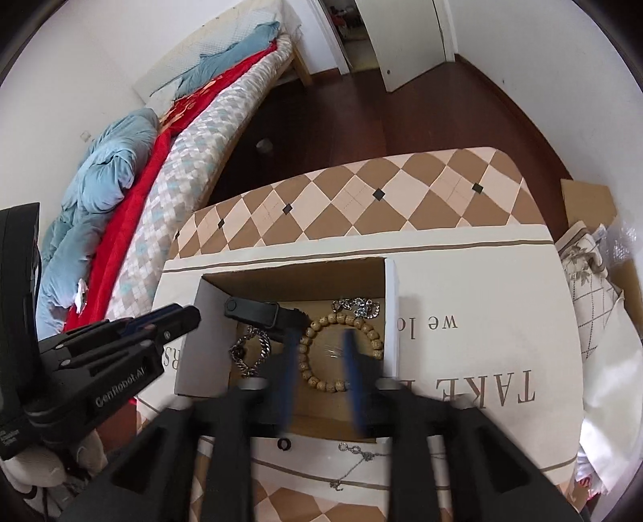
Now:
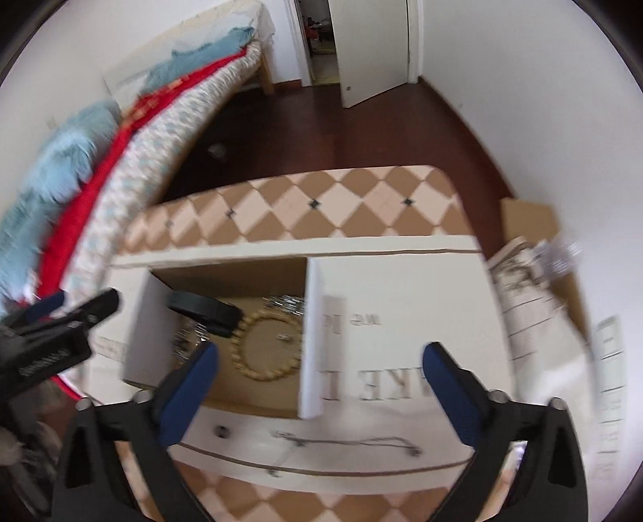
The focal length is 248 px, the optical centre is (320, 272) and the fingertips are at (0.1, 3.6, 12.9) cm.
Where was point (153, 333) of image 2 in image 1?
[208, 342]
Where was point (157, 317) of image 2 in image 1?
[212, 325]
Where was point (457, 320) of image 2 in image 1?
[536, 320]
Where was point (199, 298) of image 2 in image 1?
[259, 304]
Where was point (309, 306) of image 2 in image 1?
[387, 309]
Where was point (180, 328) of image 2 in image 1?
[239, 336]
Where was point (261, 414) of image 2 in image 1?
[329, 427]
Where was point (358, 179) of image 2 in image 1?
[422, 165]
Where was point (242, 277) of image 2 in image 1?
[308, 281]
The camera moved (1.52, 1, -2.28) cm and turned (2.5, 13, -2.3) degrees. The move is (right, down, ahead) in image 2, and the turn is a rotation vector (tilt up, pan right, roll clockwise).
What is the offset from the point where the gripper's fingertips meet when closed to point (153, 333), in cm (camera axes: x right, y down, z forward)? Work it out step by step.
Match in image 1: (208, 342)
Lens distortion: too large to triangulate
Depth ~ 21.0 cm
Right of the camera ~ -17.3 cm
Down from the camera ~ 6.3 cm
Offset = (right, down, depth) - fingertips = (-17.3, 6.3, 21.0) - (0.1, 3.6, 12.9) = (-17.4, 2.7, 8.1) cm
Between the fingers? no
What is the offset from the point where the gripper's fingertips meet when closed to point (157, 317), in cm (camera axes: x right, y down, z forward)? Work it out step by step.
Match in image 1: (212, 325)
Lens distortion: too large to triangulate
Depth ~ 22.1 cm
Right of the camera ~ -17.3 cm
Down from the camera ~ 4.8 cm
Offset = (right, down, depth) - fingertips = (-17.3, 4.8, 22.1) - (0.1, 3.6, 12.9) = (-17.4, 1.2, 9.2) cm
Between the fingers? no
